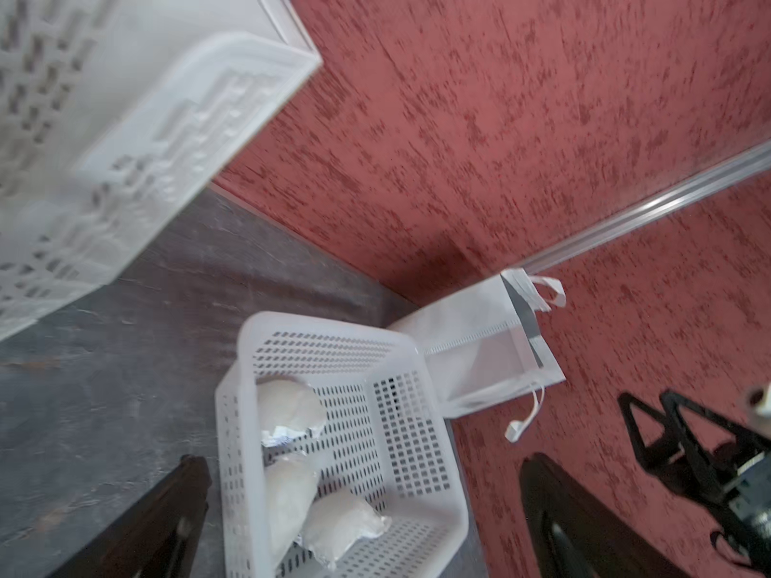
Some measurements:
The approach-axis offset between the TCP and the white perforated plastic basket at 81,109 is 6.8 inches.
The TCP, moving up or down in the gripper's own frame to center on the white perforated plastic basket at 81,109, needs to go 3.5 inches up.
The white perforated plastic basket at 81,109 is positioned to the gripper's left.
